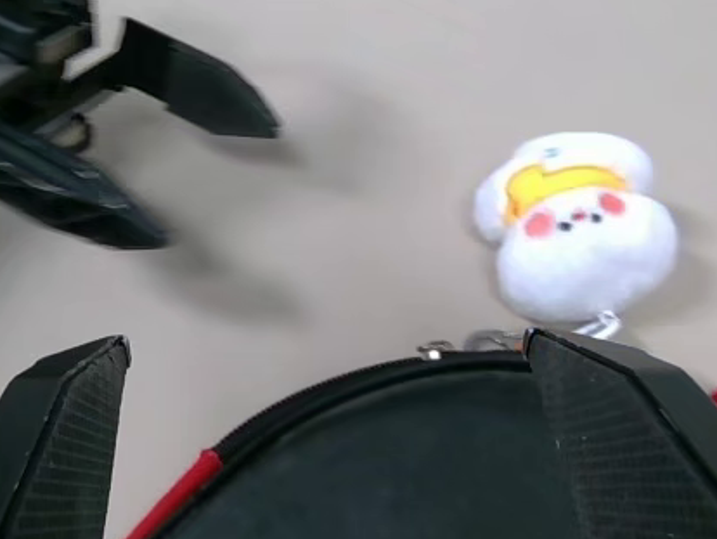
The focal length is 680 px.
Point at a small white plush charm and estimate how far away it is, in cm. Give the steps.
Position in the image: (574, 220)
Edge pixels: (498, 255), (650, 199)
Size in pixels = √((650 − 498)² + (255 − 199)²) = 162 px
Actual size ≈ 5.0 cm
Depth = focal length × actual size ÷ size in pixels = 680 × 5.0 ÷ 162 = 21.0 cm
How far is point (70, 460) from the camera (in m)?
0.077
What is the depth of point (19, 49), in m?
0.226
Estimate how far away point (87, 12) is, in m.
0.238
